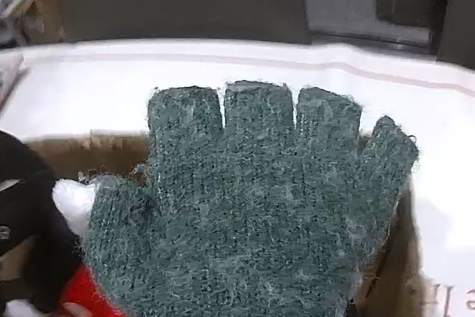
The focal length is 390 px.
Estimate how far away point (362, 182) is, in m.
0.10
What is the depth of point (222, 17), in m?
0.45
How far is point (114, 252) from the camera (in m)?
0.09
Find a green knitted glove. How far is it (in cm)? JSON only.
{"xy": [237, 261], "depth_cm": 9.1}
